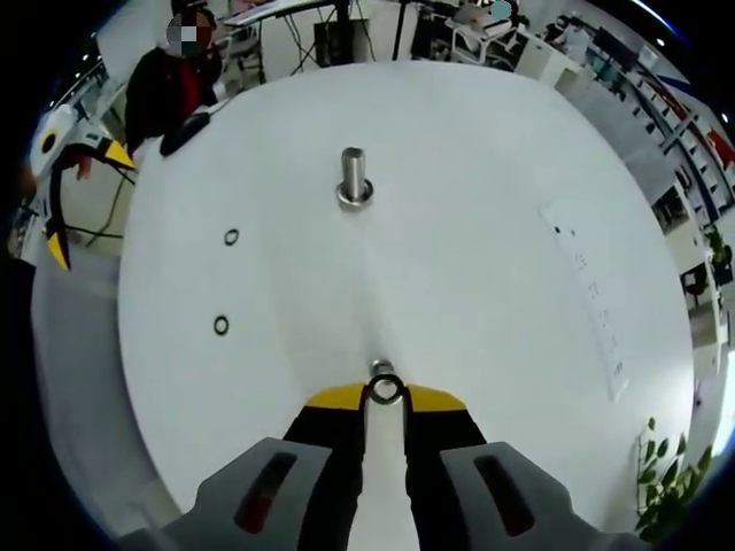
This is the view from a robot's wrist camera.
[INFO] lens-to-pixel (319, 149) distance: 26.1 centimetres
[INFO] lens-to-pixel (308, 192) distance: 23.9 centimetres
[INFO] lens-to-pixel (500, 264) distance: 22.7 centimetres
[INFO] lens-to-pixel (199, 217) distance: 22.4 centimetres
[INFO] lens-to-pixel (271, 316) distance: 19.8 centimetres
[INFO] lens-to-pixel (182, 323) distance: 18.7 centimetres
